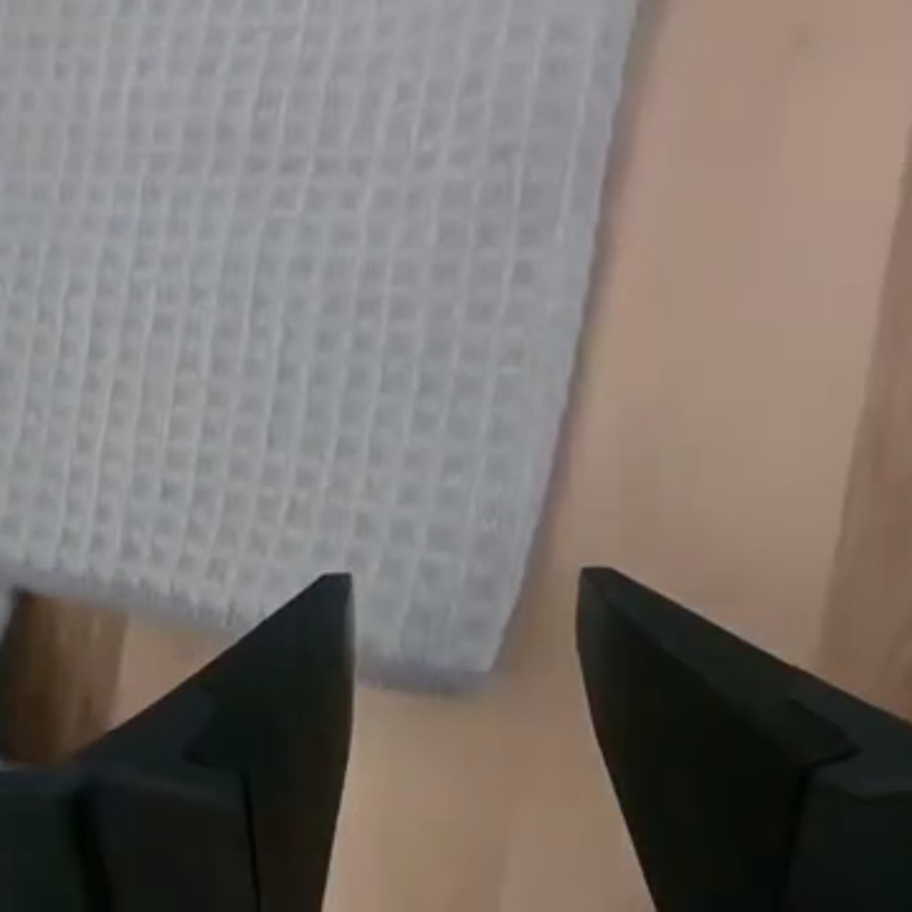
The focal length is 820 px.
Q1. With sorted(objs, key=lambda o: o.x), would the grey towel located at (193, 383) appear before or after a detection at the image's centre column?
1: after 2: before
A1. 2

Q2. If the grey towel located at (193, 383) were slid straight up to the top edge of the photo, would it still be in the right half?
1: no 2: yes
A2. 1

